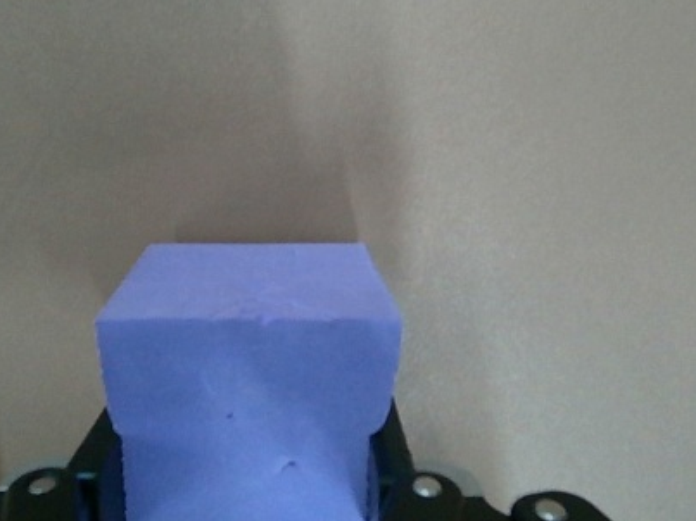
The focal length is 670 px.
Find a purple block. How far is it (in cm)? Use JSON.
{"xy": [251, 354], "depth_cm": 12.9}
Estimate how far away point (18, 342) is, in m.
0.197
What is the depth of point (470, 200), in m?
0.190
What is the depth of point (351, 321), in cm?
12.8
